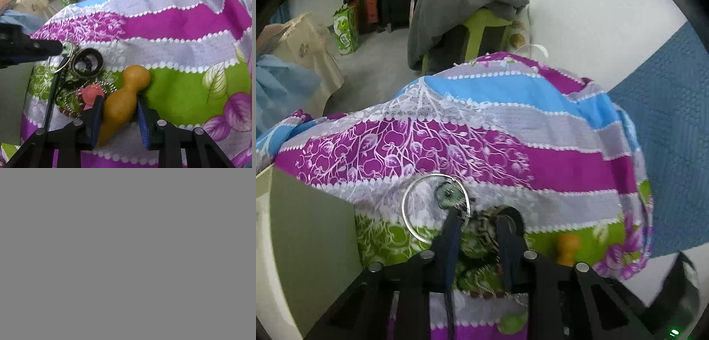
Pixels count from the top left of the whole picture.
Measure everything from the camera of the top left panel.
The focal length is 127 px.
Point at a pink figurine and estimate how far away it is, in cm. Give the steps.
Position in the image: (93, 92)
Endpoints: (82, 99), (103, 91)
Size in the image = √((103 − 82)² + (99 − 91)²) = 22 px
Real size ≈ 2.6 cm
Distance = focal length × real size / size in the image = 127 × 2.6 / 22 = 15.0 cm
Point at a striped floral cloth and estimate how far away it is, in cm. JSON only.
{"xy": [170, 27], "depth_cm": 16.5}
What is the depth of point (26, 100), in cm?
18.2
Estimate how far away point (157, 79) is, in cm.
13.2
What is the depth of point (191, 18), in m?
0.159
